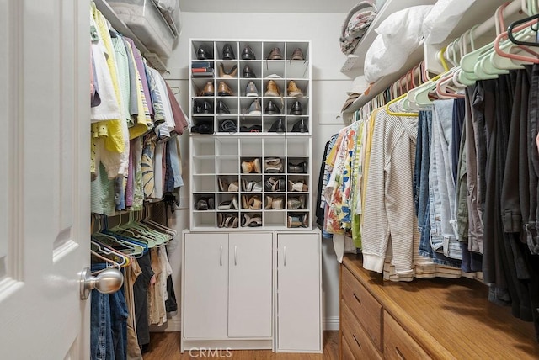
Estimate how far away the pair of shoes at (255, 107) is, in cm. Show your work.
Edges: (255, 99), (255, 114)
Physical size ≈ 11.9 cm
Size in the image = 114 - 99 = 15 px
Focal length ≈ 280 px
Depth = focal length * physical size / size in the image = 280 * 11.9 / 15 = 222.1 cm
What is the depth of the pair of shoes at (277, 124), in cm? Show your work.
Edges: (268, 130), (285, 130)
Physical size ≈ 12.4 cm
Size in the image = 285 - 268 = 17 px
Depth = focal length * physical size / size in the image = 280 * 12.4 / 17 = 204.2 cm
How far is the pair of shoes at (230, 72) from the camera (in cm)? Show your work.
Edges: (218, 70), (237, 70)
Physical size ≈ 14.6 cm
Size in the image = 237 - 218 = 19 px
Depth = focal length * physical size / size in the image = 280 * 14.6 / 19 = 215.2 cm
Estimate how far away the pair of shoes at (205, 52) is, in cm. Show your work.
Edges: (196, 52), (213, 52)
Physical size ≈ 12.5 cm
Size in the image = 213 - 196 = 17 px
Depth = focal length * physical size / size in the image = 280 * 12.5 / 17 = 205.9 cm
